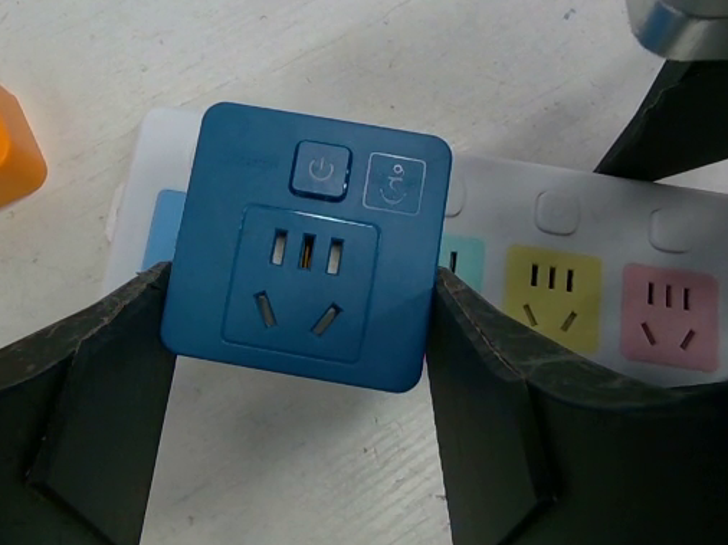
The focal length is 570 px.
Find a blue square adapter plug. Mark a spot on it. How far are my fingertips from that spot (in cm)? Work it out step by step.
Where the fingertips would meet: pixel (302, 278), depth: about 14.9 cm
Blue square adapter plug: pixel (302, 275), depth: about 12.6 cm
Ahead = object depth - fingertip depth = 12.6 - 14.9 = -2.3 cm
Right of the fingertips: about 0.1 cm
Down from the fingertips: about -0.3 cm
Total distance = sqrt(ahead^2 + right^2 + down^2) = sqrt((-2.3)^2 + 0.1^2 + (-0.3)^2) = 2.3 cm
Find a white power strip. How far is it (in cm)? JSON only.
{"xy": [665, 282], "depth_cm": 19.8}
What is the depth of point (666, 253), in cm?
20.1
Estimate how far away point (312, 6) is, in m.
0.254
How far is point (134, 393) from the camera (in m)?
0.110
